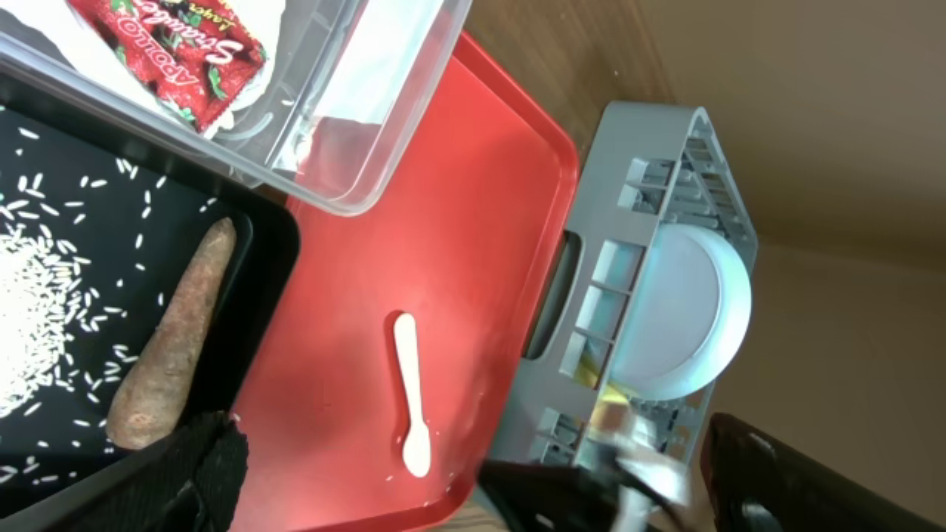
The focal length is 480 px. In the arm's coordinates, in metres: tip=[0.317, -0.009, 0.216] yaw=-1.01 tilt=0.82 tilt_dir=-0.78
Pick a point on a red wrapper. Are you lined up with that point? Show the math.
Red wrapper: pixel (182, 43)
Spot straight below the gripper: (153, 242)
Error right in the image: about 0.019 m
Error up in the image: about 0.094 m
Image right, in the arm's axes = (cos(yaw), sin(yaw)) = (cos(-1.01), sin(-1.01)) = (0.532, -0.847)
Image up, in the arm's axes = (-sin(yaw), cos(yaw)) = (0.847, 0.532)
Move = error right * image right + error up * image up = 0.019 * (0.532, -0.847) + 0.094 * (0.847, 0.532) = (0.090, 0.034) m
Goal = tip + move = (0.317, -0.009) + (0.090, 0.034) = (0.407, 0.025) m
Distance to move = sqrt(0.090^2 + 0.034^2) = 0.096 m
Lined up (within 0.02 m)? 0.096 >= 0.02, so no
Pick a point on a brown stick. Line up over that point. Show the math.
Brown stick: pixel (150, 401)
Spot straight below the gripper: (153, 242)
Error right in the image: about -0.019 m
Error up in the image: about -0.074 m
Image right, in the arm's axes = (cos(yaw), sin(yaw)) = (cos(-1.01), sin(-1.01)) = (0.532, -0.847)
Image up, in the arm's axes = (-sin(yaw), cos(yaw)) = (0.847, 0.532)
Move = error right * image right + error up * image up = -0.019 * (0.532, -0.847) + (-0.074) * (0.847, 0.532) = (-0.073, -0.023) m
Goal = tip + move = (0.317, -0.009) + (-0.073, -0.023) = (0.244, -0.032) m
Distance to move = sqrt((-0.073)^2 + (-0.023)^2) = 0.077 m
Lined up already (within 0.02 m)? 0.077 >= 0.02, so no
